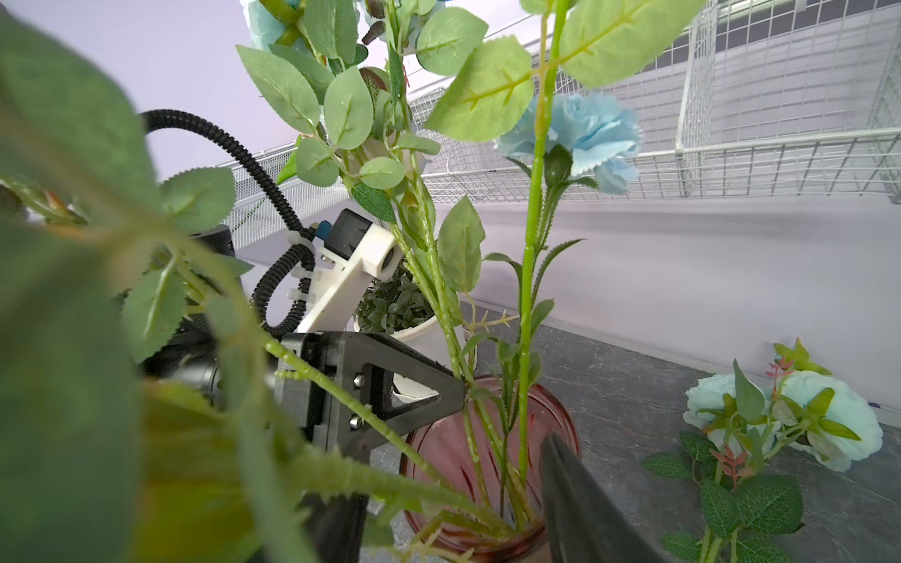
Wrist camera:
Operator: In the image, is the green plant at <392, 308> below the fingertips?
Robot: No
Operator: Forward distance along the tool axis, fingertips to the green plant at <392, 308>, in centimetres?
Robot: Around 31.1 centimetres
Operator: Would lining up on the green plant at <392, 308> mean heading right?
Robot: No
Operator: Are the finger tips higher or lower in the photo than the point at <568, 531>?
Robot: Higher
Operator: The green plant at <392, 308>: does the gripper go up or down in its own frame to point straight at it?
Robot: Down
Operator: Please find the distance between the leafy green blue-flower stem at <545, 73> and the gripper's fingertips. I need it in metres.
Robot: Around 0.132 metres
